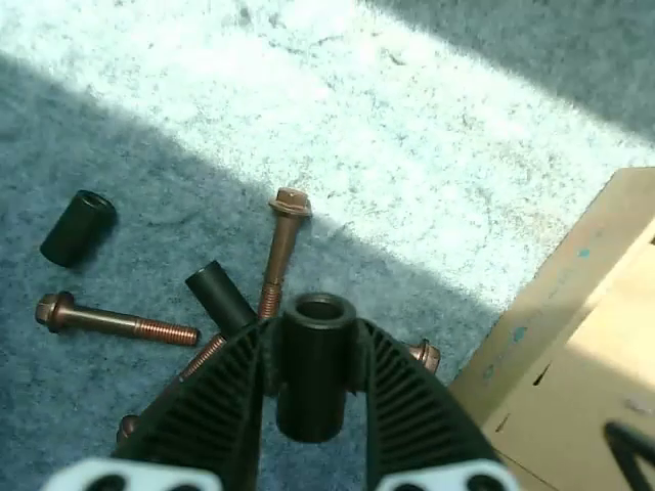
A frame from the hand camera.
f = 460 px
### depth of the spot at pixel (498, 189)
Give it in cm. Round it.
22 cm

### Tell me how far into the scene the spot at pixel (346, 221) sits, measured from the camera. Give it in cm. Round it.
23 cm

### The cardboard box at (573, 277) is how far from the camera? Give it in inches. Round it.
8 in

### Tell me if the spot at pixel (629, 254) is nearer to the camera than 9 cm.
No

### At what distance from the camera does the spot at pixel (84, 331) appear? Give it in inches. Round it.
9 in

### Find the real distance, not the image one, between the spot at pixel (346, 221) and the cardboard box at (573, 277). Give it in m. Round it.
0.10 m

